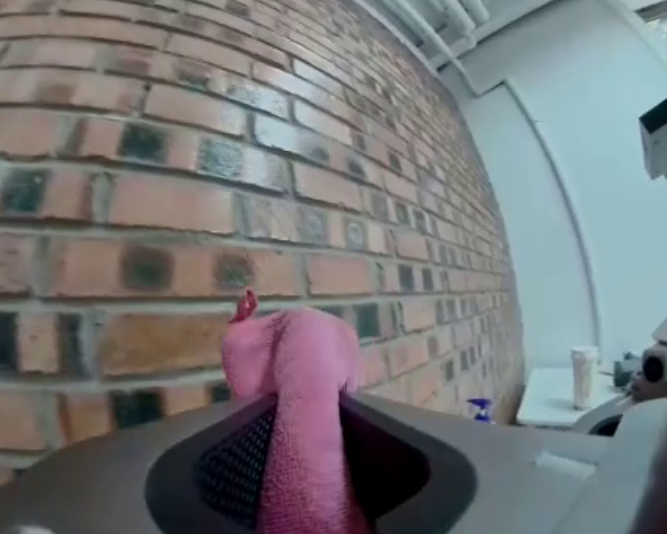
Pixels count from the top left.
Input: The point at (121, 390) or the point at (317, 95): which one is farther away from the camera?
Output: The point at (317, 95).
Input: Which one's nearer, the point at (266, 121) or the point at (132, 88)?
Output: The point at (132, 88).
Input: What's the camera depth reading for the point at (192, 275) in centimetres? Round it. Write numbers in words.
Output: Eighteen centimetres.
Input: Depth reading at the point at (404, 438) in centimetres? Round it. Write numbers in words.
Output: Six centimetres.
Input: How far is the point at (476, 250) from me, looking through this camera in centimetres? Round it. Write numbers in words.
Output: Seventy-one centimetres.
